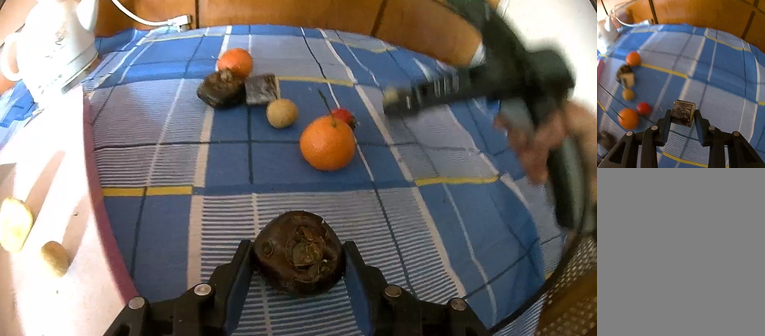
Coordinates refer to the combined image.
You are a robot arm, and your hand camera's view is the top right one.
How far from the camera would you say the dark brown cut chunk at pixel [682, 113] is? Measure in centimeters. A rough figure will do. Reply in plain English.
10 cm from the camera.

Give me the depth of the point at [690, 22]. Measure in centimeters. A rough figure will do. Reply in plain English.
The camera is 27 cm from the point at [690, 22].

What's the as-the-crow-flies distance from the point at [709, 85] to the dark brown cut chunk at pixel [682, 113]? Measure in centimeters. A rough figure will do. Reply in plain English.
9 cm or so.

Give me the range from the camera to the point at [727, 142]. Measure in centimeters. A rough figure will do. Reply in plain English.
6 cm.

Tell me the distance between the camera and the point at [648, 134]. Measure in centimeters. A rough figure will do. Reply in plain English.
I'd estimate 6 cm.

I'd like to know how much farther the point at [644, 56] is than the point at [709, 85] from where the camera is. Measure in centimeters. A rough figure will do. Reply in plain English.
by 5 cm

